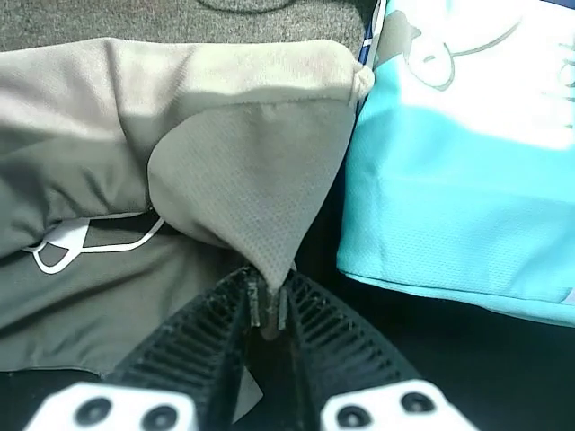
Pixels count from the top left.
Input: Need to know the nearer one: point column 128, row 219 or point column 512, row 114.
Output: point column 512, row 114
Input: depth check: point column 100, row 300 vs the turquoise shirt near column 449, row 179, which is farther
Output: point column 100, row 300
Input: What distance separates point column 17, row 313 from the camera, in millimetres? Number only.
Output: 210
